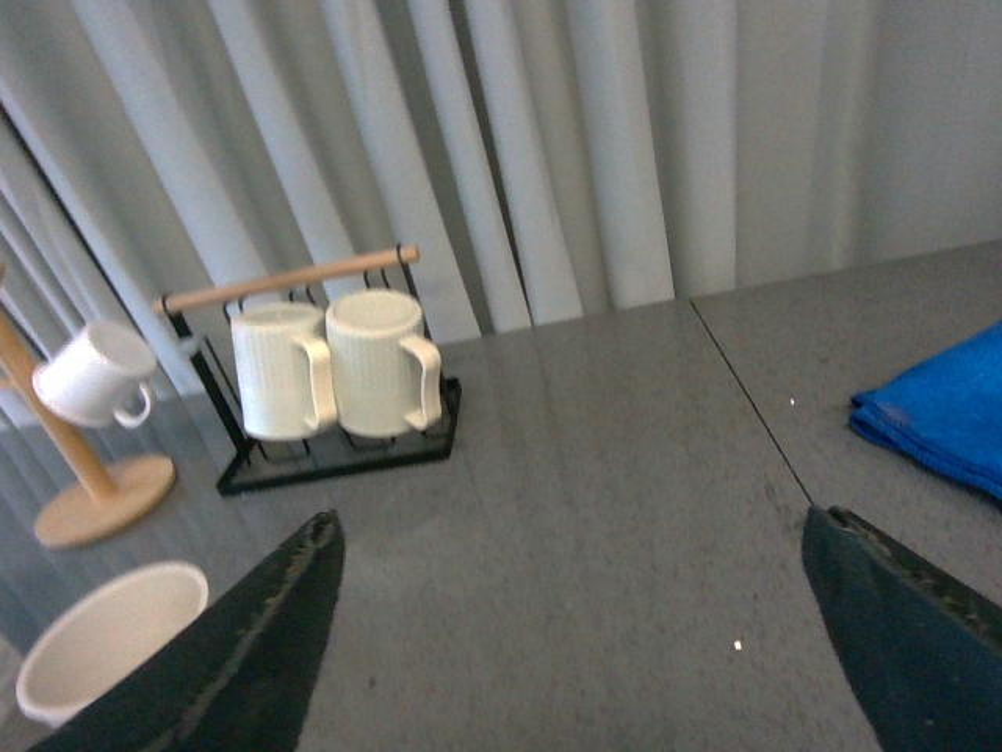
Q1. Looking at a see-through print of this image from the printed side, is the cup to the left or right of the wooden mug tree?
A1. right

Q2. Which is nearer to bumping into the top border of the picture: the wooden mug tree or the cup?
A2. the cup

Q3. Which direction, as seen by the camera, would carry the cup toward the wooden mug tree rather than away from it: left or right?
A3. left

